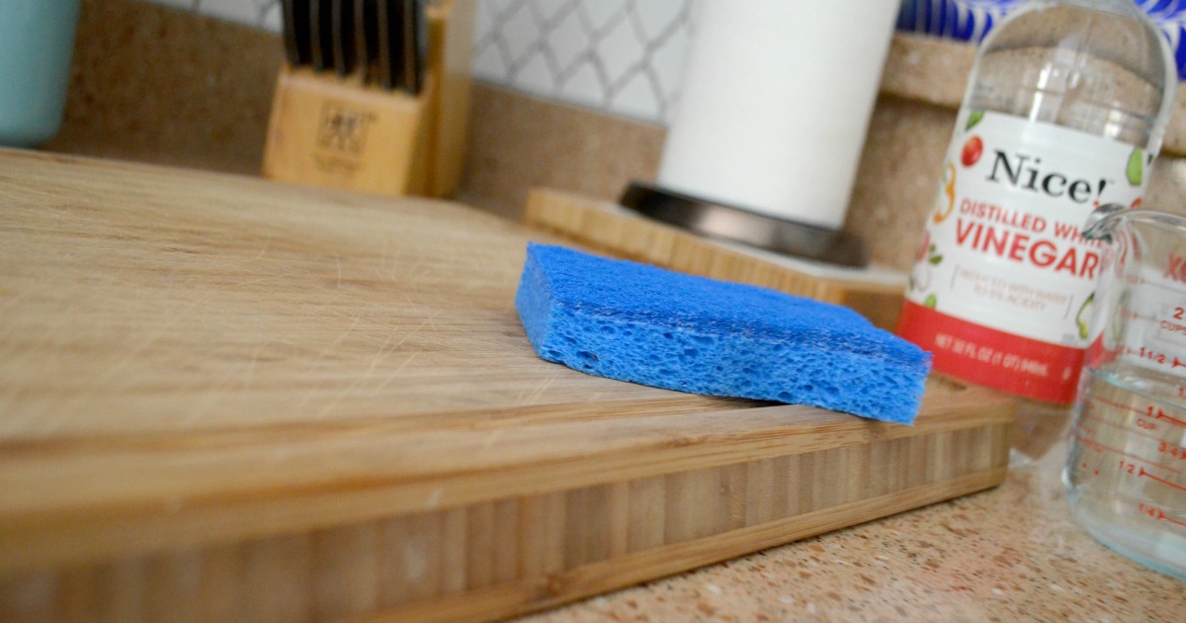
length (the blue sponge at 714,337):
13.0 cm
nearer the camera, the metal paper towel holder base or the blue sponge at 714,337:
The blue sponge
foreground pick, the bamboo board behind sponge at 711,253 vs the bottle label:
The bottle label
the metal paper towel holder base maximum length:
13.0 cm
